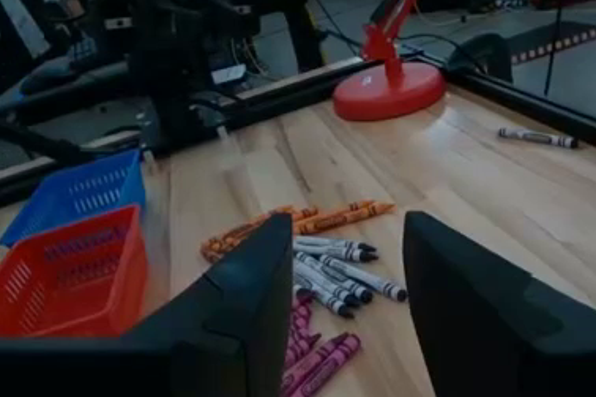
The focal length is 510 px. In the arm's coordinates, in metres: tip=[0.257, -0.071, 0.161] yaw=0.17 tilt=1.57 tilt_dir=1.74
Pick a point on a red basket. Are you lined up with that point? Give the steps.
Red basket: at (63, 289)
Going straight down, the gripper lands: below the image
Offset right in the image ≈ -0.266 m
Offset up in the image ≈ 0.278 m
Image right, in the arm's axes = (cos(yaw), sin(yaw)) = (cos(0.17), sin(0.17)) = (0.986, 0.169)
Image up, in the arm's axes = (-sin(yaw), cos(yaw)) = (-0.169, 0.986)
Move = offset right × image right + offset up × image up = -0.266 × (0.986, 0.169) + 0.278 × (-0.169, 0.986) = (-0.309, 0.229) m
New position = tip + move = (0.257, -0.071) + (-0.309, 0.229) = (-0.052, 0.158) m
Length of the move = √((-0.309)² + 0.229²) = 0.385 m
Lined up (within 0.02 m)? 0.385 ≥ 0.02, so no
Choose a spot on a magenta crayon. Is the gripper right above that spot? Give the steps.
Magenta crayon: at (347, 348)
Going straight down, the gripper lands: below the image
Offset right in the image ≈ -0.023 m
Offset up in the image ≈ 0.147 m
Image right, in the arm's axes = (cos(yaw), sin(yaw)) = (cos(0.17), sin(0.17)) = (0.986, 0.169)
Image up, in the arm's axes = (-sin(yaw), cos(yaw)) = (-0.169, 0.986)
Move = offset right × image right + offset up × image up = -0.023 × (0.986, 0.169) + 0.147 × (-0.169, 0.986) = (-0.048, 0.141) m
New position = tip + move = (0.257, -0.071) + (-0.048, 0.141) = (0.209, 0.070) m
Length of the move = √((-0.048)² + 0.141²) = 0.149 m
Lined up (within 0.02 m)? 0.149 ≥ 0.02, so no
